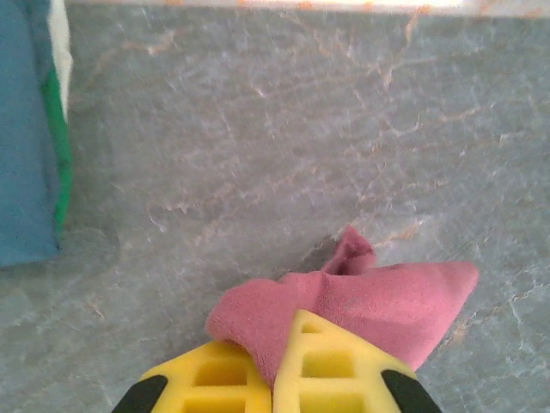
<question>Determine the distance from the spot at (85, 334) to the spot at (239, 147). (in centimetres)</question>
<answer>About 20.7 cm.</answer>
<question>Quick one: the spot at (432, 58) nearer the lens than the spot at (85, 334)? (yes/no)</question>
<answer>No.</answer>
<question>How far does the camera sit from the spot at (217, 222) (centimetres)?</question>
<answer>About 30.5 cm.</answer>
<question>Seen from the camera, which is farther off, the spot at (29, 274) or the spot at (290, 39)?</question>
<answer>The spot at (290, 39).</answer>
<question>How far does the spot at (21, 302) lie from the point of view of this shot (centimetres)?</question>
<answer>About 27.3 cm.</answer>
